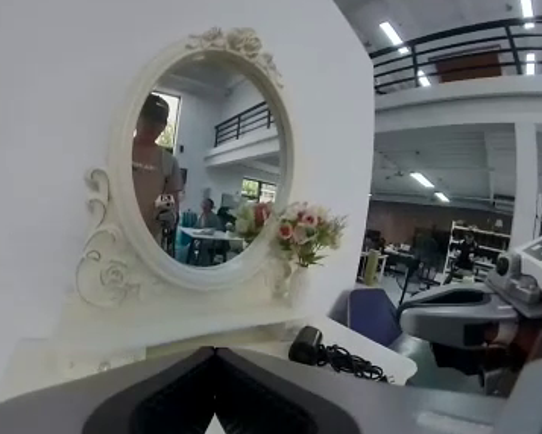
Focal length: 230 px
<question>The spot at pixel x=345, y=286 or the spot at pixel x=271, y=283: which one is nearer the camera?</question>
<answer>the spot at pixel x=271, y=283</answer>
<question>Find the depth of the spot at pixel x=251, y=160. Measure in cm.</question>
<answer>64.8 cm</answer>
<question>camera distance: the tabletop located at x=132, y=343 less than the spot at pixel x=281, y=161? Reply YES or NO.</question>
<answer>YES</answer>
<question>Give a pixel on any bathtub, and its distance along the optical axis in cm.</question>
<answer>bathtub not visible</answer>
